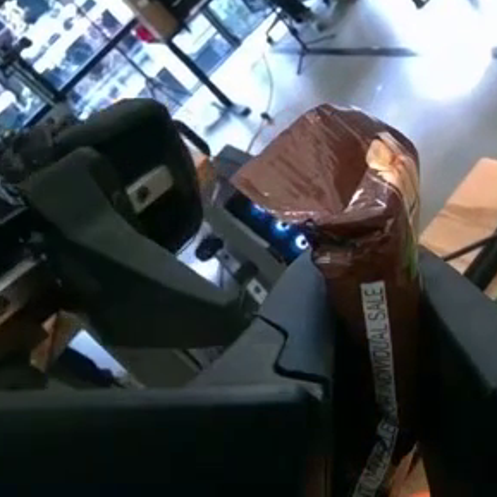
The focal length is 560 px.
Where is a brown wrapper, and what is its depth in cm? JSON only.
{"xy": [331, 177], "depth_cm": 7.2}
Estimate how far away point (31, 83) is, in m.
3.937
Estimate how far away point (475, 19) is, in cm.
296.6
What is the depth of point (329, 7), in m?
4.589
